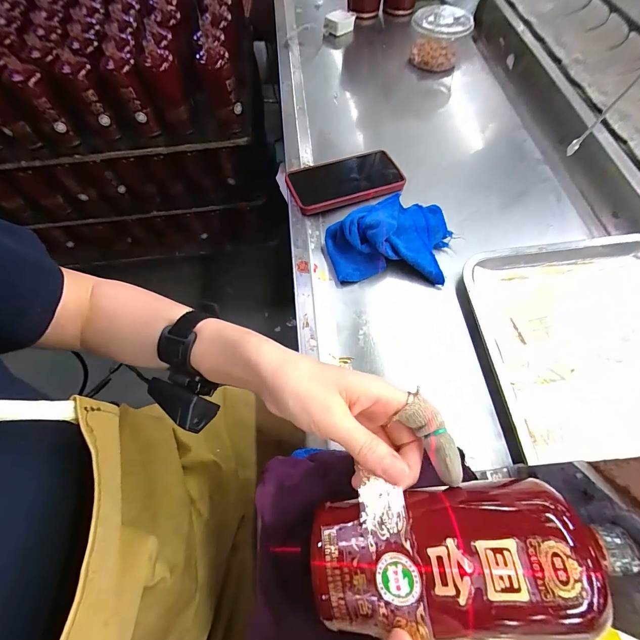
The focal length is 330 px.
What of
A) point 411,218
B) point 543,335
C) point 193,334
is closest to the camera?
point 193,334

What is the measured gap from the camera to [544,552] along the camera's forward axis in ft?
0.582

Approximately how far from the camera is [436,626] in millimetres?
193

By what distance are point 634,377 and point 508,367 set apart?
129 millimetres

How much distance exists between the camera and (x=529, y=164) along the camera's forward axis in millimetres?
517

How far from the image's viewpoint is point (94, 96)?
756 millimetres

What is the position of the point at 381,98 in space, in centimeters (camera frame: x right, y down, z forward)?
(14.7, -52.5, 78.2)

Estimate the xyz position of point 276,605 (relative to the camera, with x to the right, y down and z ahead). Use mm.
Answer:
(-33, 213, 246)

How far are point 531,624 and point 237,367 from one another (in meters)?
0.237

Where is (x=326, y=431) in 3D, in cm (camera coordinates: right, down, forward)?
(0.4, 7.6, 22.4)

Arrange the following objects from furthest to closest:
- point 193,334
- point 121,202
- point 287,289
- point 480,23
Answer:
point 287,289
point 121,202
point 480,23
point 193,334

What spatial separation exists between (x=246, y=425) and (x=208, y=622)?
0.669 ft

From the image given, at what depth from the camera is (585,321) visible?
38.5 cm

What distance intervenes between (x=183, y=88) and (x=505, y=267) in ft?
2.901

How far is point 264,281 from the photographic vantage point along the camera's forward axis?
1338 millimetres

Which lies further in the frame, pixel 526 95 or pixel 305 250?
pixel 526 95

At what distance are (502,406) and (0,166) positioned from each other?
1.268 m

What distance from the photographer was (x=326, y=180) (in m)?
0.492

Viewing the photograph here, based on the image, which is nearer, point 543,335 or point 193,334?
point 193,334

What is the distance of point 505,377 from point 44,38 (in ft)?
4.090

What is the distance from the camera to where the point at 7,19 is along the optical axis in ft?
2.758

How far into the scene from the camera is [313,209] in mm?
463

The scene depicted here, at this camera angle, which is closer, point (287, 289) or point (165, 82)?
point (165, 82)
